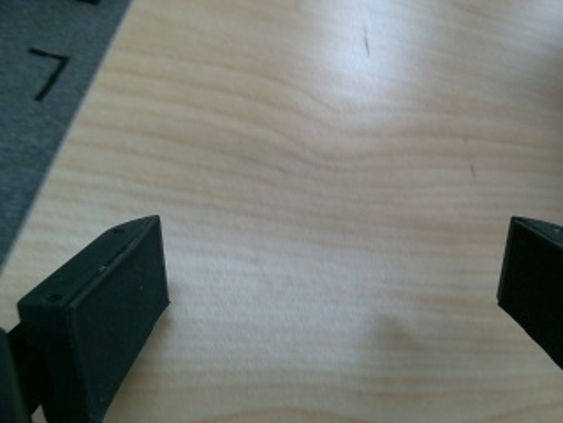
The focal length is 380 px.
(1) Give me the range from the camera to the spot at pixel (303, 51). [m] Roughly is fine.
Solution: 0.18 metres
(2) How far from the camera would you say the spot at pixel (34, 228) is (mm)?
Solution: 118 millimetres
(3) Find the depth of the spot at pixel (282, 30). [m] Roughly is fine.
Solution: 0.18 metres
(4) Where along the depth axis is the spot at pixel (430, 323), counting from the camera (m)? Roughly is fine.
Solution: 0.13 metres
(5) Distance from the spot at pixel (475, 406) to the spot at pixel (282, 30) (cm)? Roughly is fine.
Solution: 17 centimetres
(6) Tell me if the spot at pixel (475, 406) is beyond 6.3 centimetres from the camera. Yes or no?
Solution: yes
